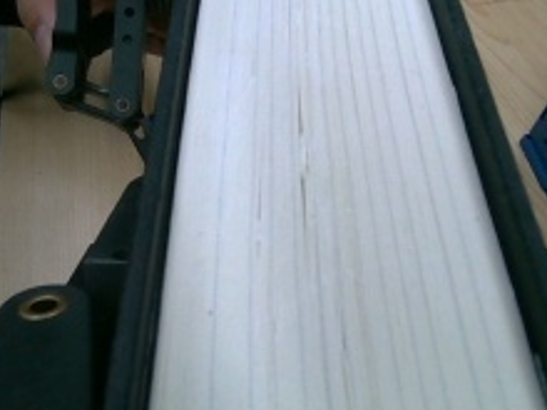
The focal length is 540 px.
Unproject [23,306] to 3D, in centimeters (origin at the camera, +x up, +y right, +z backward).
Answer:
(-1.3, -3.2, -6.8)

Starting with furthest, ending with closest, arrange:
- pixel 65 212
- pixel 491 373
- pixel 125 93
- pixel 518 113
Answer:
1. pixel 518 113
2. pixel 65 212
3. pixel 125 93
4. pixel 491 373

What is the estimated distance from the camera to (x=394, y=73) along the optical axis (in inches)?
3.38

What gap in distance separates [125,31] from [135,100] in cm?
2.4

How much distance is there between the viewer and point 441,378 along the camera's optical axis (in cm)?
6.2

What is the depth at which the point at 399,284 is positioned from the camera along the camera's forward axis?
0.068 metres

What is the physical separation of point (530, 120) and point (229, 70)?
1.037ft

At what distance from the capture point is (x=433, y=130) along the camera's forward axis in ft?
0.263

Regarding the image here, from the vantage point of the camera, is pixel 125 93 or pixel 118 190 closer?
pixel 125 93

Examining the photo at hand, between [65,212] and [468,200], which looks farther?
[65,212]

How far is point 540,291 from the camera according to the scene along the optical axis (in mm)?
66

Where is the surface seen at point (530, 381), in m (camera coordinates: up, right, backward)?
(-0.019, 0.028, -0.062)

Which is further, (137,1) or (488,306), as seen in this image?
(137,1)

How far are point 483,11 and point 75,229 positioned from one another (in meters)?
0.336

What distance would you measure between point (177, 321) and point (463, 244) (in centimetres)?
3.7

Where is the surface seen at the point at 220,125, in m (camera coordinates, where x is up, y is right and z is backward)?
(0.012, -0.008, -0.080)

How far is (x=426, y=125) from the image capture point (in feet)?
0.264

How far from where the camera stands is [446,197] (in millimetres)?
75

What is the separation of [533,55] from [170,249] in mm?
387

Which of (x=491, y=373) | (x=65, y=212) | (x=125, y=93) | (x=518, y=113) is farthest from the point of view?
(x=518, y=113)

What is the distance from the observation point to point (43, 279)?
27.5 cm

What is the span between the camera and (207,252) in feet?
0.231
